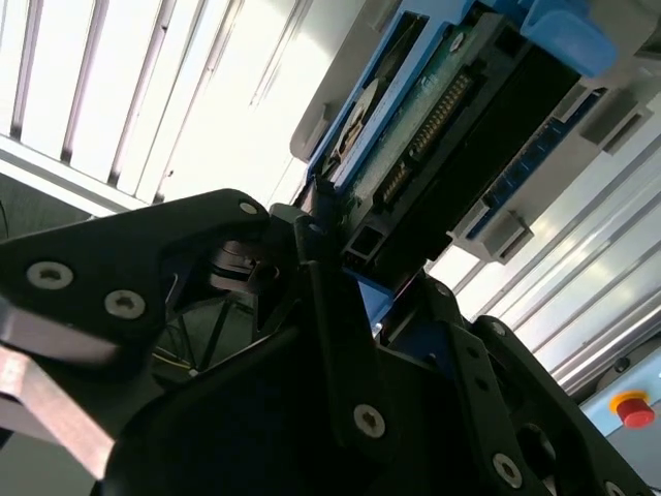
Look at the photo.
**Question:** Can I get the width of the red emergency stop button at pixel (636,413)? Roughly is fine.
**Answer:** roughly 3 centimeters

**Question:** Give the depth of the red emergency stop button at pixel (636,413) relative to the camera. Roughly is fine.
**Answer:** roughly 39 centimeters

